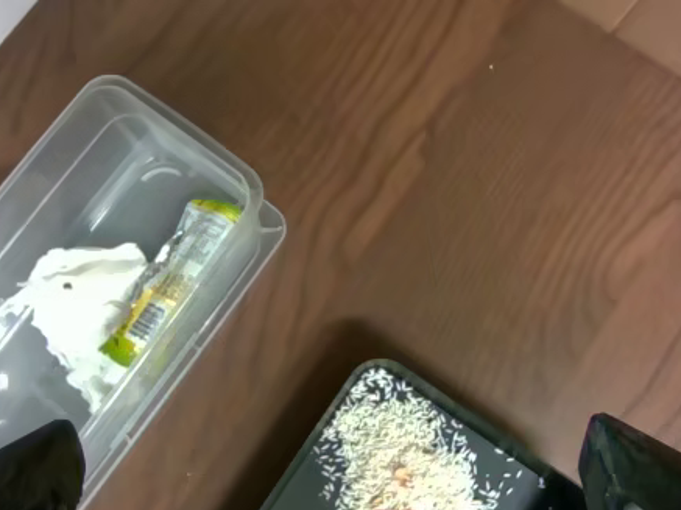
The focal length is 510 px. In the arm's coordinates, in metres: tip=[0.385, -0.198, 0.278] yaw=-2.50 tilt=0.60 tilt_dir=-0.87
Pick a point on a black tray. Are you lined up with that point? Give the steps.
Black tray: at (541, 507)
Where the gripper would land, going straight down: (338, 390)
Error right in the picture ≈ 0.146 m
Error up in the picture ≈ -0.082 m
Picture right, in the arm's axes = (cos(yaw), sin(yaw)) = (cos(-2.50), sin(-2.50)) = (-0.801, -0.598)
Picture up, in the arm's axes = (-sin(yaw), cos(yaw)) = (0.598, -0.801)
Move = error right × picture right + error up × picture up = 0.146 × (-0.801, -0.598) + (-0.082) × (0.598, -0.801) = (-0.166, -0.022) m
New position = tip + move = (0.385, -0.198) + (-0.166, -0.022) = (0.219, -0.220) m
Distance to move = √((-0.166)² + (-0.022)²) = 0.167 m
Lined up (within 0.02 m)? 0.167 ≥ 0.02, so no
